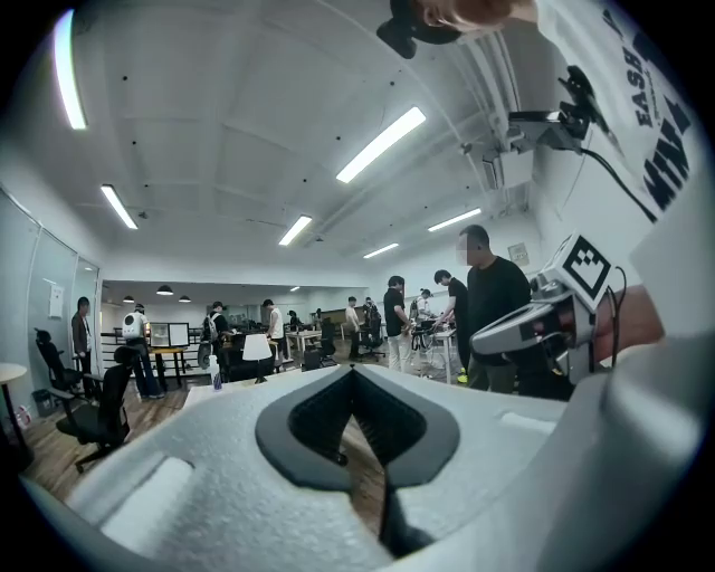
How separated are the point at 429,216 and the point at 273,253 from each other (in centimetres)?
417.1

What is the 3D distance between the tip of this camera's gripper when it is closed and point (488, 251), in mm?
1216

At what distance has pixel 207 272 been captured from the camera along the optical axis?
3.138 m

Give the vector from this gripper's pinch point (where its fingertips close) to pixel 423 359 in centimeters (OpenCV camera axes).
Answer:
(147.5, 155.8, 313.4)

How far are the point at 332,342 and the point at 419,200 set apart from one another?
3.675 metres

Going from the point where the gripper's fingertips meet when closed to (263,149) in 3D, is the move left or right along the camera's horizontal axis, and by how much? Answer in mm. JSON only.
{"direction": "left", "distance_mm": 1395}

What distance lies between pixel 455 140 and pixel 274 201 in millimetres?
3500

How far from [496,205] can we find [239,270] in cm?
631.4

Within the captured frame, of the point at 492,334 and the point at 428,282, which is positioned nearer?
the point at 492,334

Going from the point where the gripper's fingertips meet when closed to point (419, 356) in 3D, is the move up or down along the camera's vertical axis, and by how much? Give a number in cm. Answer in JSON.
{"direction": "down", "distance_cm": 133.0}

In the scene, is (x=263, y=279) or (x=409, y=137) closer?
(x=409, y=137)

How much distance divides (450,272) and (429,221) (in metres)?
1.540

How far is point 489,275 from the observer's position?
0.888 m

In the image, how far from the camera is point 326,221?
12.508ft

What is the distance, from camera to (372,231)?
4.638 meters

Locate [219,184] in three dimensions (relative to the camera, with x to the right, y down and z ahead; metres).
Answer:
(-2.512, -1.845, 2.402)

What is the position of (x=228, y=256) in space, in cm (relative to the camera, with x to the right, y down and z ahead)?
(-302.4, -64.7, 351.7)

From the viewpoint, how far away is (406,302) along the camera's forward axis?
530.5cm

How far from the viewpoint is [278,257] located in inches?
171.71

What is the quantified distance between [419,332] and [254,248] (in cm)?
422.3

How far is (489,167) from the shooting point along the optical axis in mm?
1716

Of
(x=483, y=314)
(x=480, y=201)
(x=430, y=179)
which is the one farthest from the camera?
(x=480, y=201)

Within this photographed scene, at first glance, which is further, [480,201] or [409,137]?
[480,201]

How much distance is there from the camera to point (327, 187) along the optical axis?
9.755ft

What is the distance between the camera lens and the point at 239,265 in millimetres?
3662

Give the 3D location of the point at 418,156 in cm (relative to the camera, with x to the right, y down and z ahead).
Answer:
(105.1, -205.7, 227.6)

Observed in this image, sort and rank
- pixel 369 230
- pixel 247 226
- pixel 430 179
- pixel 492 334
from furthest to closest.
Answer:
pixel 369 230, pixel 247 226, pixel 430 179, pixel 492 334
